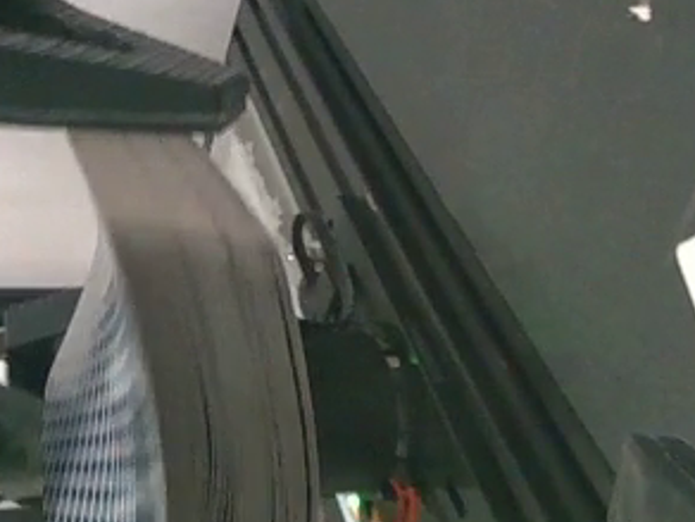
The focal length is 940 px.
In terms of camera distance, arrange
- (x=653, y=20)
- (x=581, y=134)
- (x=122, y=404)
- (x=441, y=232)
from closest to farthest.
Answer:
(x=122, y=404)
(x=653, y=20)
(x=581, y=134)
(x=441, y=232)

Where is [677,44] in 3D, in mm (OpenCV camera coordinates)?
(90, -59, 257)

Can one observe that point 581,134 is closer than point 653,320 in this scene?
No

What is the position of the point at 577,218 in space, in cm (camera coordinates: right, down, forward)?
(7.1, -1.4, 29.8)

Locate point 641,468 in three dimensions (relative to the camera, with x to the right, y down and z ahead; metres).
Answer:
(0.028, 0.019, 0.093)

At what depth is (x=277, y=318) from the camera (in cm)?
8.4

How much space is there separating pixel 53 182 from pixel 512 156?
0.405 metres

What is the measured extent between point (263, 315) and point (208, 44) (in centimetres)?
54.5

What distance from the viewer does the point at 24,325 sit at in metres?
0.317

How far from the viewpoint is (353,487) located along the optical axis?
36.6 cm

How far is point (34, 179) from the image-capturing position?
631 mm

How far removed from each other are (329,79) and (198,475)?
0.399 meters

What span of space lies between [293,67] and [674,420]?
0.308 m

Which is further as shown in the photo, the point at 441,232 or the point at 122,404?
the point at 441,232

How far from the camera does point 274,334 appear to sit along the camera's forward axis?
8.4cm

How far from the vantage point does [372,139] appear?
1.383ft

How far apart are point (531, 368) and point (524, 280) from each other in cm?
2.9

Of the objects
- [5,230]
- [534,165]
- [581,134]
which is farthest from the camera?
[5,230]

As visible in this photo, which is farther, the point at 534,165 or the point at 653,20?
the point at 534,165

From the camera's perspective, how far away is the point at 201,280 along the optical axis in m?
0.081

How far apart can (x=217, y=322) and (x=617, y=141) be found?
0.222 m

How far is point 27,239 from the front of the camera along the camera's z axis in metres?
0.666

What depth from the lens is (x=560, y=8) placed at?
0.995ft
